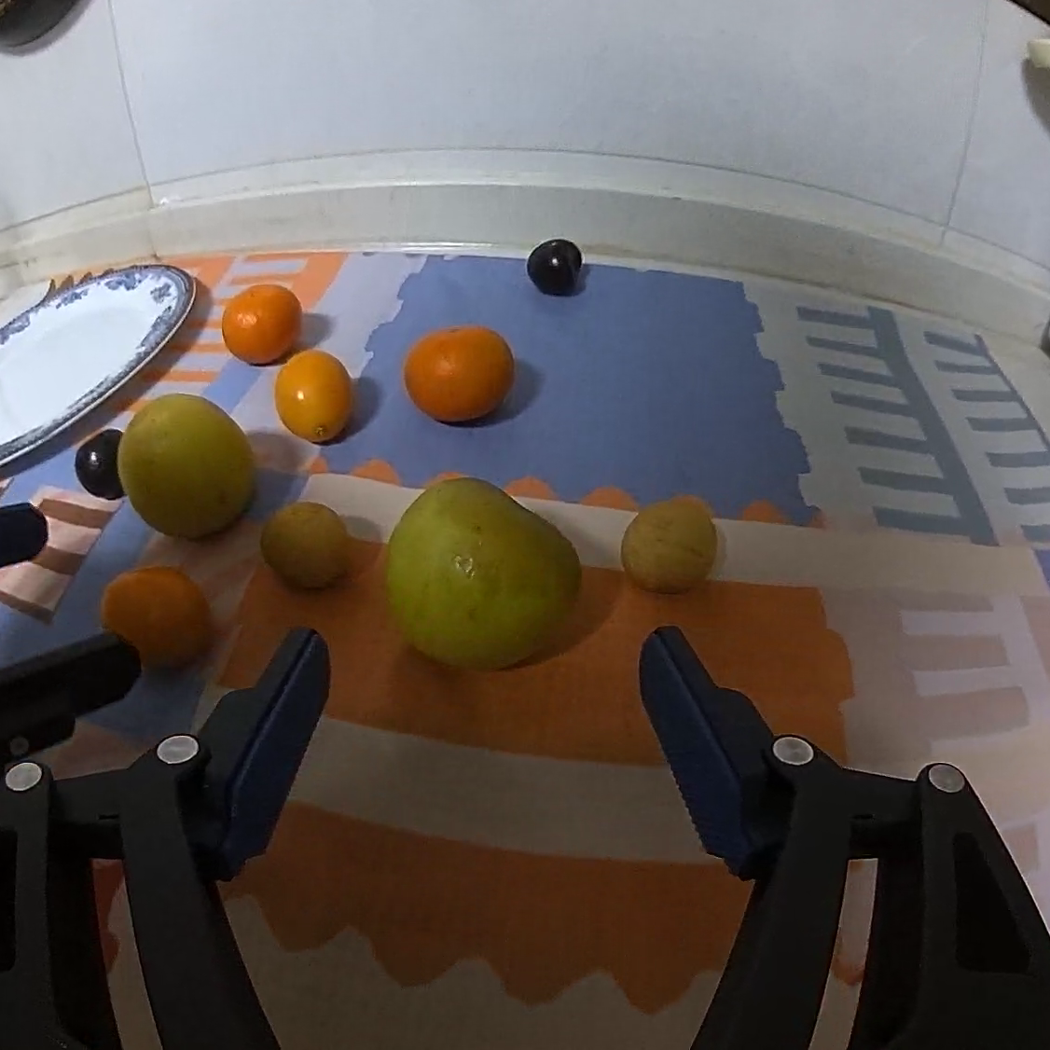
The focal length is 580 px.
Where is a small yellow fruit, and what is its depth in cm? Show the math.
Position in the image: (307, 546)
Edges: (304, 502), (304, 589)
Apparent size = 589 - 502 = 87 px
True size ≈ 2.6 cm
Depth = focal length * true size / apparent size = 580 * 2.6 / 87 = 17.3 cm
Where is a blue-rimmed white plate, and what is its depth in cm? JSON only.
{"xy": [89, 336], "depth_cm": 29.7}
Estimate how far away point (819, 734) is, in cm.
12.8
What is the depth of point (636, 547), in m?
0.16
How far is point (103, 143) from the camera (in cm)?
32.3
